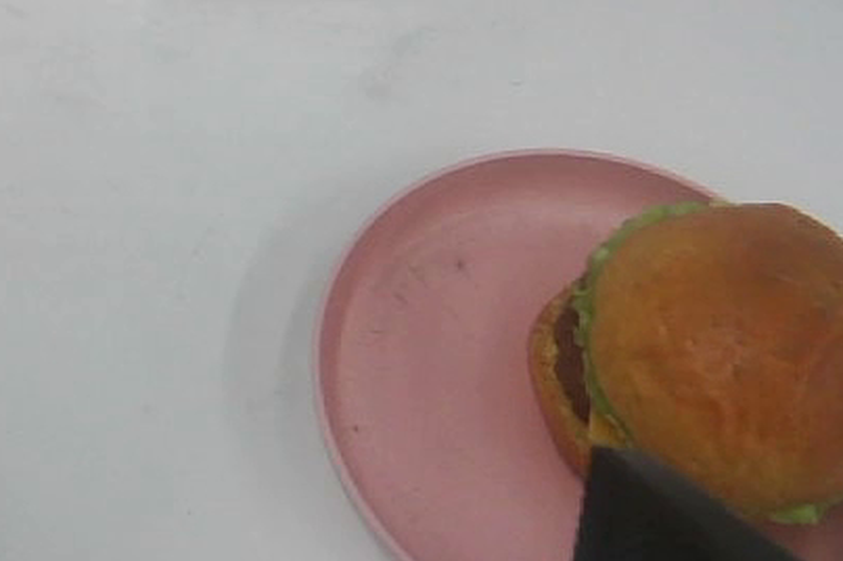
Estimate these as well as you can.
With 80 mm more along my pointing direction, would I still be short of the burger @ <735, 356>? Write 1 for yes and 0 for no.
1
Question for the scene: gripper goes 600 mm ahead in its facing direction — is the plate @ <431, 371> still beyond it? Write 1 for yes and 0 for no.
0
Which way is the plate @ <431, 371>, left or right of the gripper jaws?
Right
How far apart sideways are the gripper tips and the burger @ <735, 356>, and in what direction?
143 mm right
